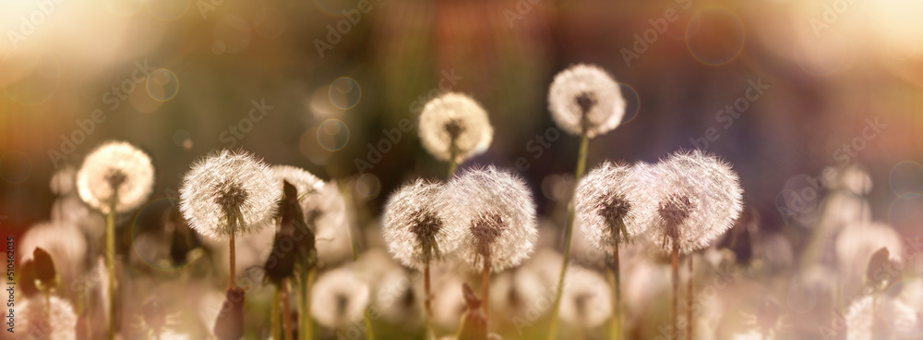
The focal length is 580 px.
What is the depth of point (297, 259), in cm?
22.9
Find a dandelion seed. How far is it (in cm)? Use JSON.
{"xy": [492, 218], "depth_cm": 24.8}
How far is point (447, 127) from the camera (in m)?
0.337
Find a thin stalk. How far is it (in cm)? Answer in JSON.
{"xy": [485, 288], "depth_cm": 23.6}
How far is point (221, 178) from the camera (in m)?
0.248
